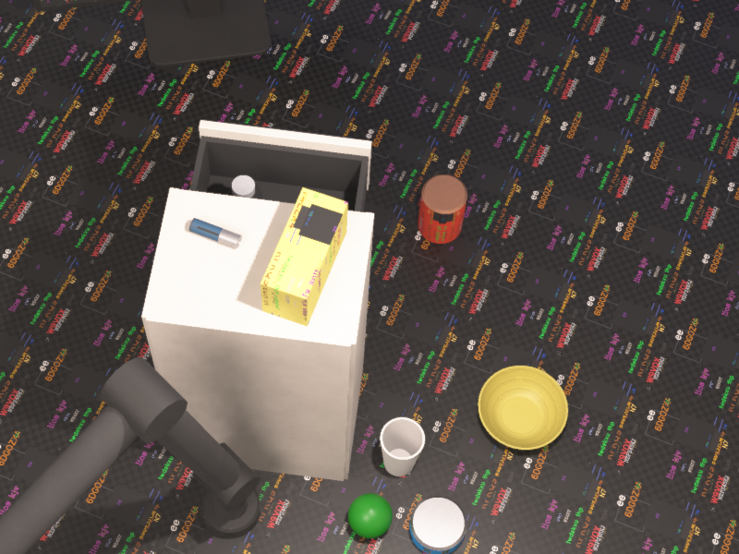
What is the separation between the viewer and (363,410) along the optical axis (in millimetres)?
2241

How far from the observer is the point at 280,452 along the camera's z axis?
210.8 centimetres

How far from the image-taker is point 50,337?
7.478 feet

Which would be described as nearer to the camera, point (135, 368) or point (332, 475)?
point (135, 368)

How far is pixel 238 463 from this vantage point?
1998mm

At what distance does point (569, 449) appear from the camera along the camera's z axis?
87.51 inches

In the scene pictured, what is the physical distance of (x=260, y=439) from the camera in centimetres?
206.9

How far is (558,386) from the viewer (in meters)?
2.226

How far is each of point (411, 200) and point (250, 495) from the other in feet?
1.939

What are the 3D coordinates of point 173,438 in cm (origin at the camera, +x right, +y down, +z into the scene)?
(-23.0, 18.9, 167.0)

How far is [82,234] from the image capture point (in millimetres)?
2365

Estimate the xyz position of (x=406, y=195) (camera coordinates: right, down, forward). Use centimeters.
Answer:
(6.4, -13.9, 242.0)

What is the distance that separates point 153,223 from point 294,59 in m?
0.408

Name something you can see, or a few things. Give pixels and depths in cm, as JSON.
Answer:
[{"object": "battery", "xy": [215, 233], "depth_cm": 177.7}, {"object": "box", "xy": [304, 257], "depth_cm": 169.8}]

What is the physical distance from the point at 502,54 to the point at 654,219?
413mm

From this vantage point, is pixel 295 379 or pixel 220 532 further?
pixel 220 532

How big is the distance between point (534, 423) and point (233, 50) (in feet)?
2.822

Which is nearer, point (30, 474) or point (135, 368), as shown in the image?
point (135, 368)
